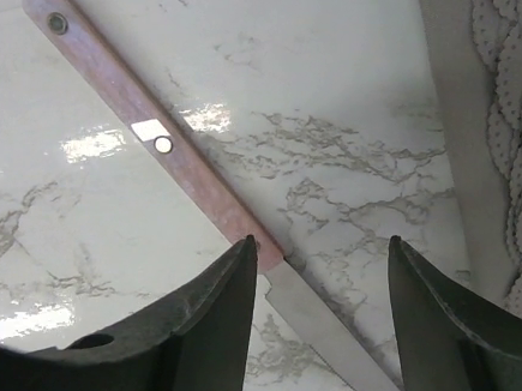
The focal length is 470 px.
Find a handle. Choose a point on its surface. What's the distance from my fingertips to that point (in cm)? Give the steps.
Where the fingertips would meet: at (321, 253), depth: about 14.9 cm
Handle: at (48, 4), depth: about 14.0 cm
Forward = object depth - fingertip depth = 14.0 - 14.9 = -0.9 cm
Right of the fingertips: about -8.2 cm
Down from the fingertips: about -7.6 cm
Total distance = sqrt(forward^2 + right^2 + down^2) = sqrt((-0.9)^2 + (-8.2)^2 + (-7.6)^2) = 11.2 cm
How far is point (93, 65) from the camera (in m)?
0.149
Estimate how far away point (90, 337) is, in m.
0.077
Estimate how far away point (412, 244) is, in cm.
17.8
